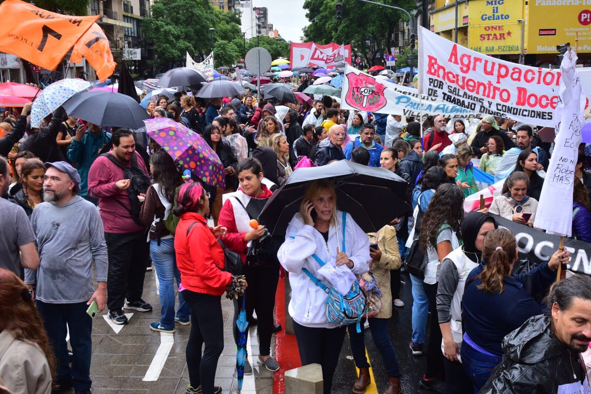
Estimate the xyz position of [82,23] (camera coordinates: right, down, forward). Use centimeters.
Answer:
(-274, -223, 743)

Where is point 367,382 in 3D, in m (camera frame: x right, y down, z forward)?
(0.62, 1.60, 4.97)

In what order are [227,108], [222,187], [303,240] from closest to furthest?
[303,240], [222,187], [227,108]

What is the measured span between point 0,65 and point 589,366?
96.6 ft

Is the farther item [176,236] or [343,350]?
[343,350]

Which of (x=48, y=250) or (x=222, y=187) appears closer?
(x=48, y=250)

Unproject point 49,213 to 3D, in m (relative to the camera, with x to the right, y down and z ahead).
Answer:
(-1.89, 0.13, 4.43)

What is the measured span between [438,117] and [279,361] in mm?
6624

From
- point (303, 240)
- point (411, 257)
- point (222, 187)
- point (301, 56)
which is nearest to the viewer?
point (303, 240)

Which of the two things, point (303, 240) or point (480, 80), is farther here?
point (480, 80)

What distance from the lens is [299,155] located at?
10805 millimetres

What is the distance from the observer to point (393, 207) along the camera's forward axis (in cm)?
426

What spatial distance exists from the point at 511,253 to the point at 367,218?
1091 millimetres

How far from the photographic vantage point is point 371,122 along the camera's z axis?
15195mm

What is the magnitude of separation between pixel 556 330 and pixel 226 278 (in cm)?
236

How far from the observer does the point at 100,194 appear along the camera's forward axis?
587 centimetres

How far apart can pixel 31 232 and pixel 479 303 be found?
10.4ft

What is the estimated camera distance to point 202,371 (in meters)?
4.45

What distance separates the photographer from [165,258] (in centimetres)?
579

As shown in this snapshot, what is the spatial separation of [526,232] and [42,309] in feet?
12.9

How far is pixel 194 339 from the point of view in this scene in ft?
15.0

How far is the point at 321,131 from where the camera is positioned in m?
10.9

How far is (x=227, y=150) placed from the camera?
28.5ft
